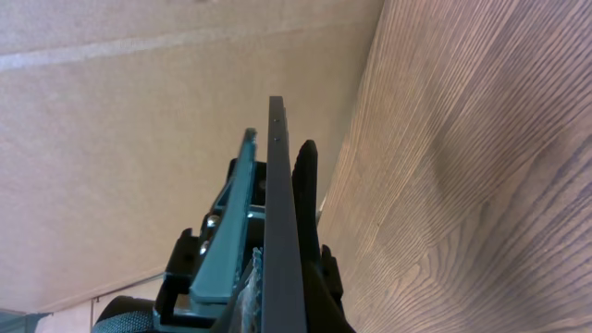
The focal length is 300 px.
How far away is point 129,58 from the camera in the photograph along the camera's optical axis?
0.315 meters

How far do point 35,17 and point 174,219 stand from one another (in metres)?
0.393

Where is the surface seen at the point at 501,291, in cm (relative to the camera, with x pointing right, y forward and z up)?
(22.9, 32.8, -14.0)

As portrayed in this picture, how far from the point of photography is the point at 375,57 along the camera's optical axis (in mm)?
409

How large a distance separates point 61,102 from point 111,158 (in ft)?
0.333

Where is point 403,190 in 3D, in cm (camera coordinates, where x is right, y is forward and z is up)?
(15.9, 43.5, -3.6)

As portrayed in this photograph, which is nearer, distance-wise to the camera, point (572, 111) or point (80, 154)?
point (572, 111)

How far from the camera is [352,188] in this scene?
57.6cm

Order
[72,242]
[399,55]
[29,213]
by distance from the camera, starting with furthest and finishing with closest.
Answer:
[72,242] > [29,213] > [399,55]

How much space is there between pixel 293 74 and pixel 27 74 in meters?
0.293

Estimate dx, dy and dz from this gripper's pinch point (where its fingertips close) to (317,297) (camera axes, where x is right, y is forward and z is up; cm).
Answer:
(0.6, -2.6, 0.5)

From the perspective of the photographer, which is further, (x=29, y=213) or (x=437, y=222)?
(x=29, y=213)

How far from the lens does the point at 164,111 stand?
14.96 inches

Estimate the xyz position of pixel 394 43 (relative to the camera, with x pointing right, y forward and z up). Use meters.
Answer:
(0.123, 0.367, 0.150)

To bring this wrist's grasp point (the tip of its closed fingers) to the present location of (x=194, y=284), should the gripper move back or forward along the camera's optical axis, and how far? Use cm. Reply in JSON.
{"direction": "forward", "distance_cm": 3.8}

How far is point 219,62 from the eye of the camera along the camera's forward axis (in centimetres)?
36.3

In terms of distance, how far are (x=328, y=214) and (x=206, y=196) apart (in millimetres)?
300

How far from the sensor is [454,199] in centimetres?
35.1

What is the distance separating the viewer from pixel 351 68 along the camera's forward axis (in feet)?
1.502

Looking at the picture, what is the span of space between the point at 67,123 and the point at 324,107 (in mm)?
352

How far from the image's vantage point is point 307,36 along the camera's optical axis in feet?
1.267

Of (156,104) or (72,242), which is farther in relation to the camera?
(72,242)

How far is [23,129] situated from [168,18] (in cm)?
20.6

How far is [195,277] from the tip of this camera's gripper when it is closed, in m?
0.060

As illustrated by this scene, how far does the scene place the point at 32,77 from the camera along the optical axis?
11.53 inches

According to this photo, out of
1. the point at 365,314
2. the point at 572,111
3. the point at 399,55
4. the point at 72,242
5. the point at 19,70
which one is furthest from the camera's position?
the point at 365,314

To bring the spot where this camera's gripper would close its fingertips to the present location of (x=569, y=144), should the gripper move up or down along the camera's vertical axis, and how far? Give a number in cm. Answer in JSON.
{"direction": "up", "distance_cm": 5.1}
